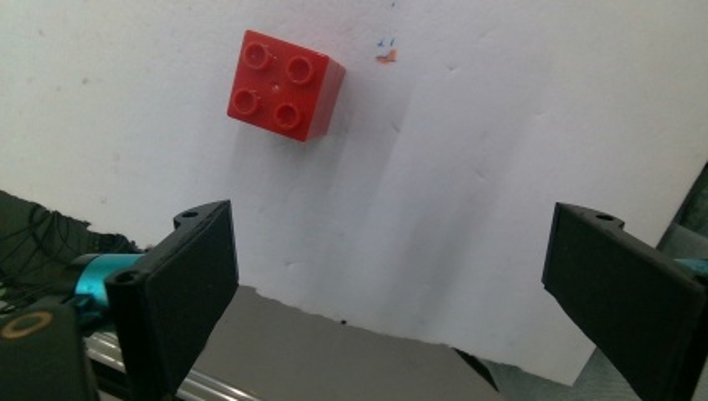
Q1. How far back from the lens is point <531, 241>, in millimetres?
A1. 162 mm

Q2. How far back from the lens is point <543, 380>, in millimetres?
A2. 177 mm

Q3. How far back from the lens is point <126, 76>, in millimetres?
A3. 170 mm

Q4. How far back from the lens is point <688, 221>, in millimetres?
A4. 160 mm

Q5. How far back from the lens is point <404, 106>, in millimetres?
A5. 157 mm

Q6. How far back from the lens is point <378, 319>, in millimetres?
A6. 181 mm

